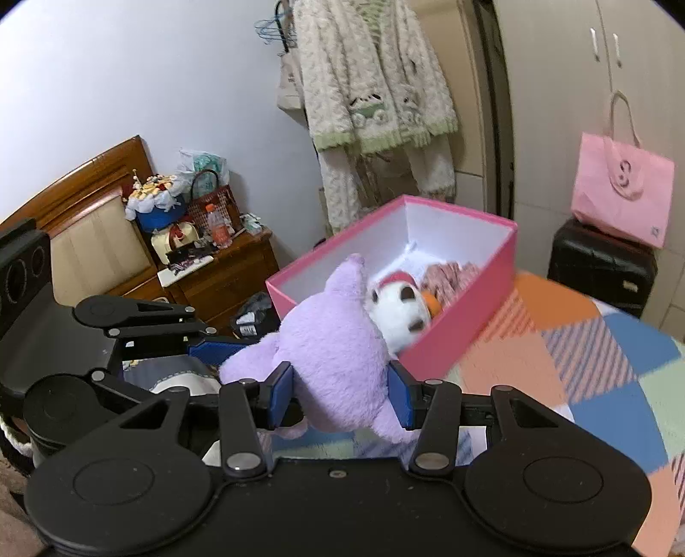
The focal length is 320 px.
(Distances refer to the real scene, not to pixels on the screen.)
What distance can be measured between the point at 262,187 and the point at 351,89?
29.90 inches

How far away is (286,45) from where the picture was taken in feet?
3.672

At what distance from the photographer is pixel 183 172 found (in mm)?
1128

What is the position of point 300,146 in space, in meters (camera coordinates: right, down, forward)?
(-0.181, -0.764, 1.478)

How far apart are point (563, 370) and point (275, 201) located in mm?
1475

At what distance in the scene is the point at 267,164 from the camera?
143.0 centimetres

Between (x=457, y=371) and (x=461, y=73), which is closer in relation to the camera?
(x=457, y=371)

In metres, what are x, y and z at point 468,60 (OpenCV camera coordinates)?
(0.482, -0.867, 0.853)

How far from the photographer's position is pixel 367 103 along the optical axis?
85.9 cm

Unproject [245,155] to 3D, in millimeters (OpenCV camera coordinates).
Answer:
(-429, -666, 1351)

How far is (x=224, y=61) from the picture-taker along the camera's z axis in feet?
3.525

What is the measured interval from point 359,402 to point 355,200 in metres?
1.027

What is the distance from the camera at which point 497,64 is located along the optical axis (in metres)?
0.881

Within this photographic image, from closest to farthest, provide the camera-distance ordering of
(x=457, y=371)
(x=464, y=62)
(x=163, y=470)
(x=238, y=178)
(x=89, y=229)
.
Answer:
(x=163, y=470) < (x=457, y=371) < (x=464, y=62) < (x=89, y=229) < (x=238, y=178)

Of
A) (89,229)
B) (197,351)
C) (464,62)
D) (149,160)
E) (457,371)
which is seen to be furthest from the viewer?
(149,160)

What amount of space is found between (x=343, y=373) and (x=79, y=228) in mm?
1342

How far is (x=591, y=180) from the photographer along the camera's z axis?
636 millimetres

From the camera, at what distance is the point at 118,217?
1017mm

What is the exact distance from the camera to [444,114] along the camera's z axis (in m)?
0.950

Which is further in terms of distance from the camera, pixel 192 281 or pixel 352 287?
pixel 192 281

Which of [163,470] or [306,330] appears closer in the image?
[163,470]

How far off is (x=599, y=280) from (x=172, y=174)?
1578mm

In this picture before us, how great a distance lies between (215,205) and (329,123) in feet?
1.919
